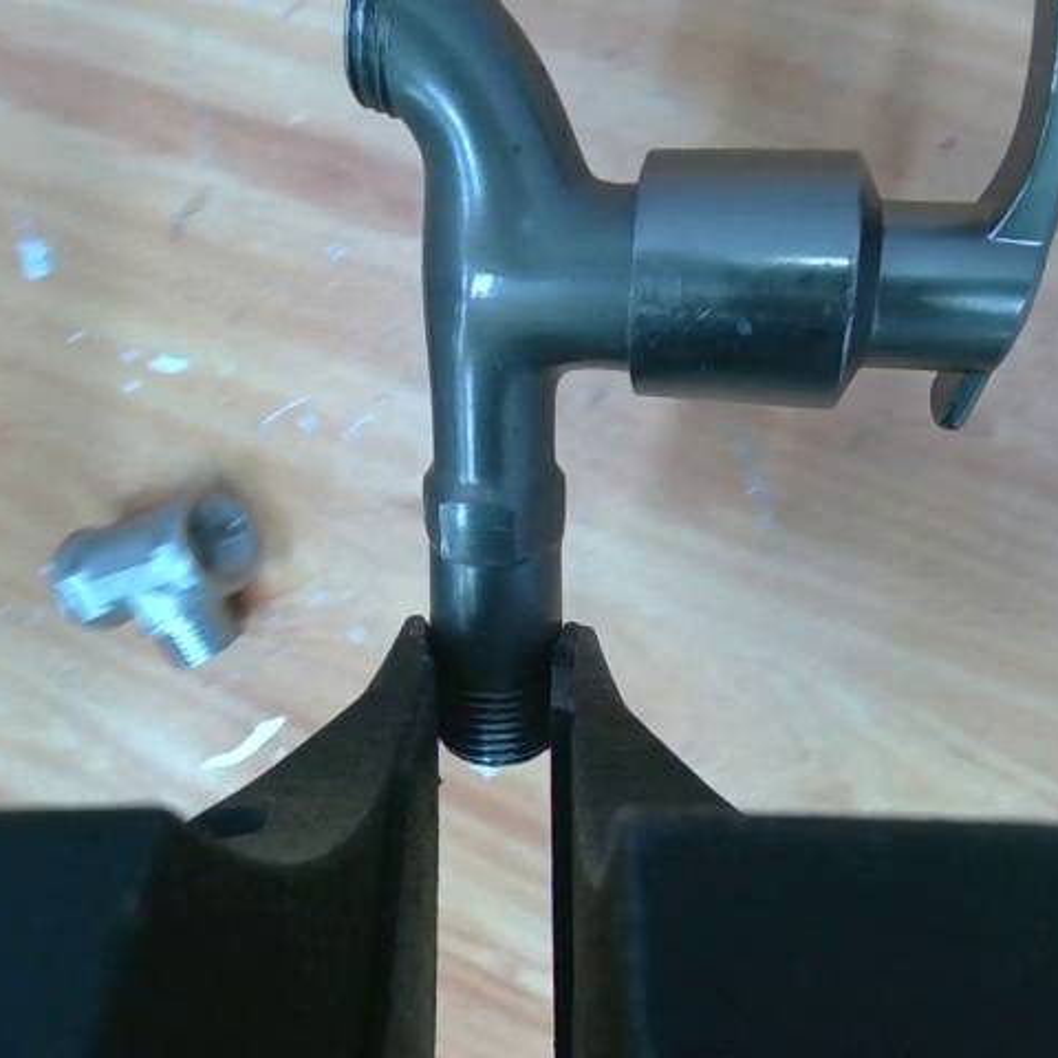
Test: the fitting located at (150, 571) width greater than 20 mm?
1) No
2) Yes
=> 2)
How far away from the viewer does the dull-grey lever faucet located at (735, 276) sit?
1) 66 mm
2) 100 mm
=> 2)
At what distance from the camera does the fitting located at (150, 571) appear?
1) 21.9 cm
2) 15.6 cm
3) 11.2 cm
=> 1)
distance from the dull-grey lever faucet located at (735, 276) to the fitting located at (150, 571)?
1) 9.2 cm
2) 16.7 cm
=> 2)
